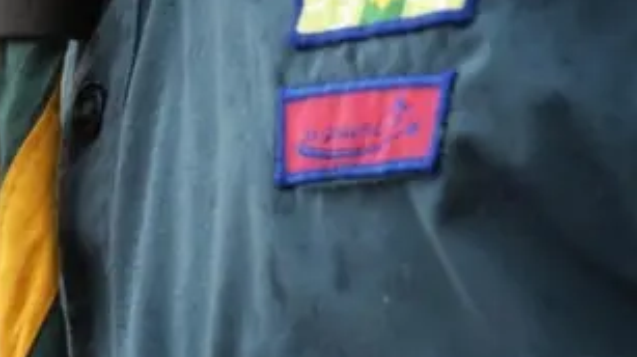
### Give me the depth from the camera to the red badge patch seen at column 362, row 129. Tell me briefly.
Looks like 63.7 cm.

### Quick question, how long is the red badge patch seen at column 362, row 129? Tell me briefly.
Estimated 4.3 cm.

